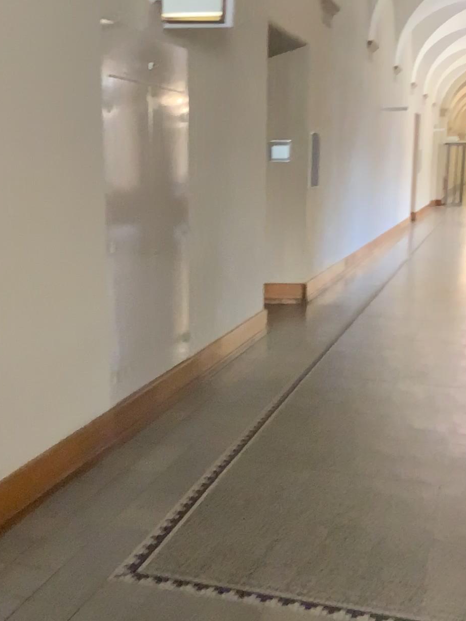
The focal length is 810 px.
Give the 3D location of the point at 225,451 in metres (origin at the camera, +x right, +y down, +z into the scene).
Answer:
(-0.04, 0.75, 4.32)

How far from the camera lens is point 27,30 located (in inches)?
132

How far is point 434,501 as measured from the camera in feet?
12.1

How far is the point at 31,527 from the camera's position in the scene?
3.39 meters

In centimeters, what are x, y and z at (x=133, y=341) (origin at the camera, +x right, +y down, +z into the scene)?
(-56, 18, 461)

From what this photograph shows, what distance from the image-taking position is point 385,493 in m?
3.77

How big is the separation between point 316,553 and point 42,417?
1.38 m

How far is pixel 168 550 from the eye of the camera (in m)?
3.20

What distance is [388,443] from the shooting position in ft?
14.6

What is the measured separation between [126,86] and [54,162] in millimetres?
876

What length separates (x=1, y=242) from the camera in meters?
3.29

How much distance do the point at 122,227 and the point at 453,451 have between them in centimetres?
212

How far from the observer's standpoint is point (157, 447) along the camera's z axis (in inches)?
173

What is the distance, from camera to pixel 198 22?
4.47 metres

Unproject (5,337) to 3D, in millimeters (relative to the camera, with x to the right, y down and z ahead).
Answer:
(-950, 113, 3365)
